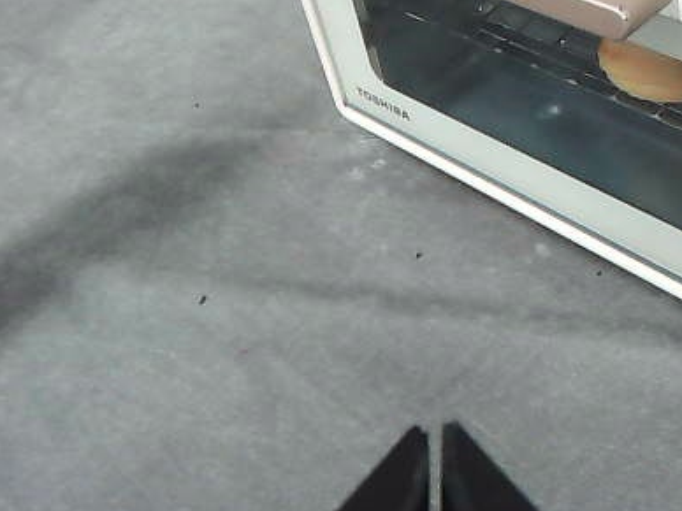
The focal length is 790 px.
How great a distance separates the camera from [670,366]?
0.36 meters

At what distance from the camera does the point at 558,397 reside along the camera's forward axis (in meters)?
0.37

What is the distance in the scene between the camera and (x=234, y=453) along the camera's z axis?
394 millimetres

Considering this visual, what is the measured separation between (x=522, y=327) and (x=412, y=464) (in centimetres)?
30.4

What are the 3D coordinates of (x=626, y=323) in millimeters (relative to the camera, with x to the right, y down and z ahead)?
(143, 34, 384)

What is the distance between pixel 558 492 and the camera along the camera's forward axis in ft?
1.12

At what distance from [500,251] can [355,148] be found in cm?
13.0

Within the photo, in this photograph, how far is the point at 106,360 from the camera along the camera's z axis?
1.474ft

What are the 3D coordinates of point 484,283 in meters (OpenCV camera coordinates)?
(0.077, 0.015, 0.420)

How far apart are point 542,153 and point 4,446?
31.3cm

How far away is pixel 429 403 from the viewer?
1.261 ft

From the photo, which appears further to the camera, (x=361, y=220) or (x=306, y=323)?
(x=361, y=220)

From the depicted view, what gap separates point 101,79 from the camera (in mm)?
617

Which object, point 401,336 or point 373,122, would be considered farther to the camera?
point 373,122

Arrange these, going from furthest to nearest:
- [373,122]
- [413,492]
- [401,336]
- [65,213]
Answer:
[65,213] → [373,122] → [401,336] → [413,492]

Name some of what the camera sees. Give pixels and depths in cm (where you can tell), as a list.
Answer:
- oven (593,104)
- grey mat (206,281): 46.8 cm

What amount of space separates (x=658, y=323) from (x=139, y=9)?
0.49 meters

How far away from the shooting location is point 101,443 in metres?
0.42
